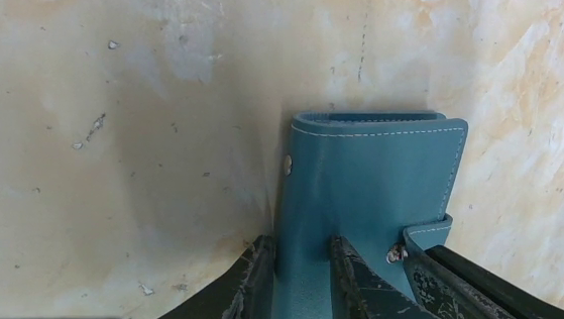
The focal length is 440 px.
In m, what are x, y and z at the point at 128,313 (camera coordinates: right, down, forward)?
(-0.047, 0.047, 0.132)

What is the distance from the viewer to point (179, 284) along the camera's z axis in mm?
138

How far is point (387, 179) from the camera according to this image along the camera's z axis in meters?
0.151

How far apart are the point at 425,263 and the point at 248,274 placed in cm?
7.2

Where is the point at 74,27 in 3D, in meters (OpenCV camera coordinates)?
(-0.047, -0.030, 0.103)

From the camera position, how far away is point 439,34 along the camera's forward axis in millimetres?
163

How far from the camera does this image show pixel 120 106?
0.113 metres

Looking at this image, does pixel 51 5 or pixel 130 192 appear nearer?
pixel 51 5

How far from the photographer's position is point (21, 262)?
11.2 cm

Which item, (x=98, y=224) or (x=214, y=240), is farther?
(x=214, y=240)

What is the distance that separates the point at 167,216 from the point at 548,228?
0.817ft

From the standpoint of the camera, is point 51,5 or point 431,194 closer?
point 51,5

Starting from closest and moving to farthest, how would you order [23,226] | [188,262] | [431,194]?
[23,226] → [188,262] → [431,194]

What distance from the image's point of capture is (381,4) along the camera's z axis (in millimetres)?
145

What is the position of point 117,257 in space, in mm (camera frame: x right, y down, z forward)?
(-47, 28, 125)

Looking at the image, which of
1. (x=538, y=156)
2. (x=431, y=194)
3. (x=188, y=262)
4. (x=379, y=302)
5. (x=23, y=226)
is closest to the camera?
(x=379, y=302)

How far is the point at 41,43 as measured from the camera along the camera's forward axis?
0.101 meters

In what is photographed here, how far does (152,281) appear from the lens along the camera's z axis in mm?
133

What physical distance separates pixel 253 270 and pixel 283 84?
0.191 ft

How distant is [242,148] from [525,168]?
0.171m

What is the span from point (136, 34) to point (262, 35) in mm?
35

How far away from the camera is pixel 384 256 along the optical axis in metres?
0.165

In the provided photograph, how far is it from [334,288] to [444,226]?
0.069 metres
